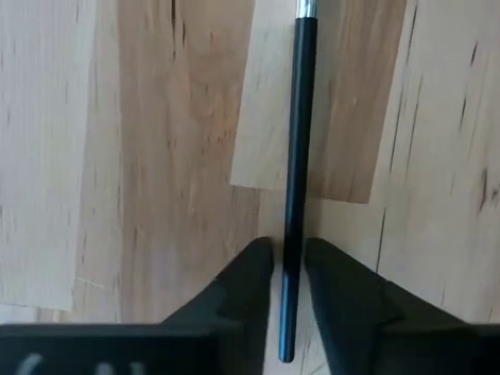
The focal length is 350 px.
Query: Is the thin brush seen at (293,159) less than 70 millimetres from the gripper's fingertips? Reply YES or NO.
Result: YES
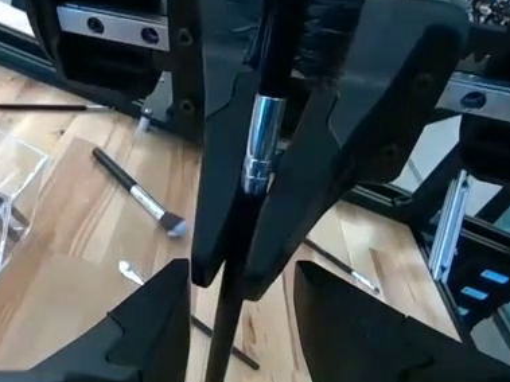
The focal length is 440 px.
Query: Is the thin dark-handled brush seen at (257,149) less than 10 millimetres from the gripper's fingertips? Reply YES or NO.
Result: NO
